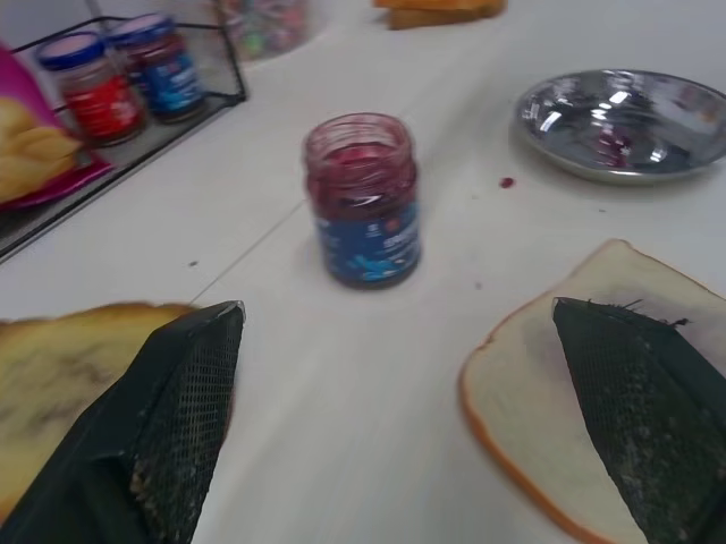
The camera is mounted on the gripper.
Distance, the surface at 678,150 to the surface at 79,214? Reply in plain English.
The straight-line distance between the surface at 678,150 and the surface at 79,214 is 432 mm.

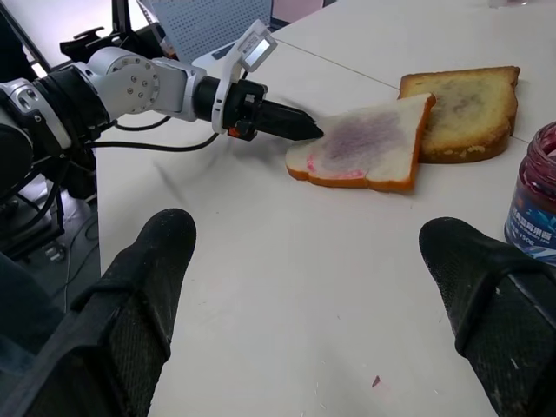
Distance, the surface at 543,228 to the surface at 102,58? Reply in plain English.
The straight-line distance between the surface at 543,228 and the surface at 102,58 is 366 mm.

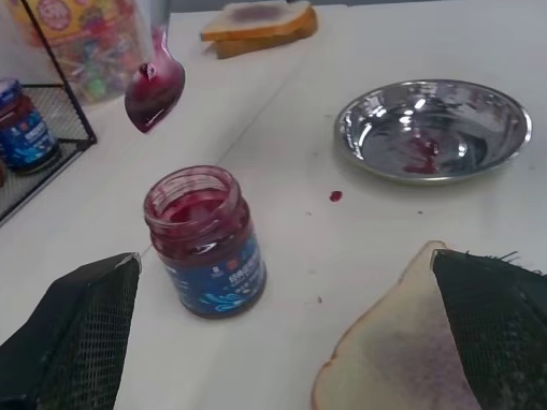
Distance, the surface at 279,199 to the surface at 431,132? Reply in plain English.
The straight-line distance between the surface at 279,199 and the surface at 431,132 is 139 mm.

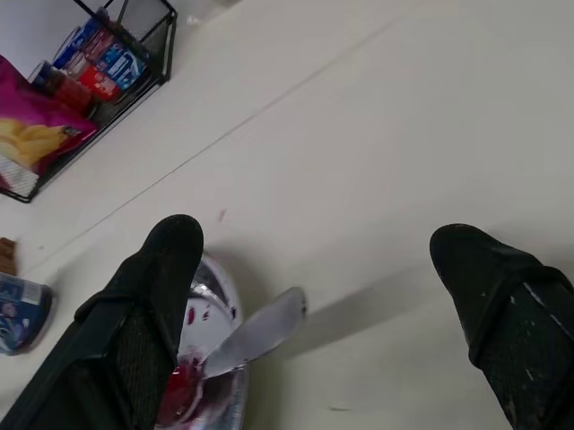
Distance, the surface at 233,214 to the surface at 64,148? Reply in plain English.
The straight-line distance between the surface at 233,214 and the surface at 64,148 is 381 mm.

